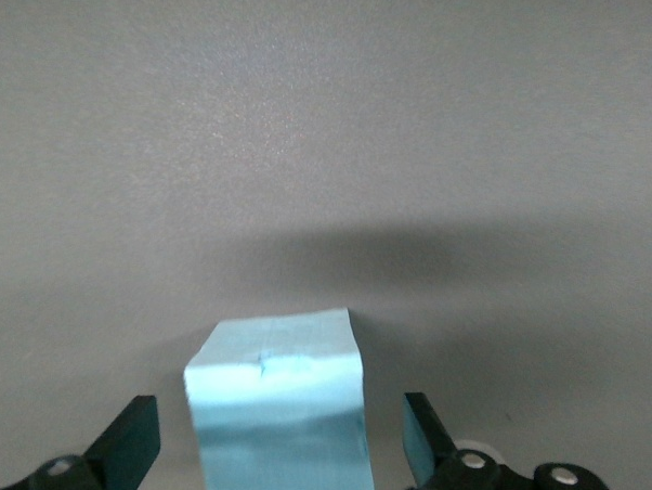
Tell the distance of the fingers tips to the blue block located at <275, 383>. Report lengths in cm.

3.2

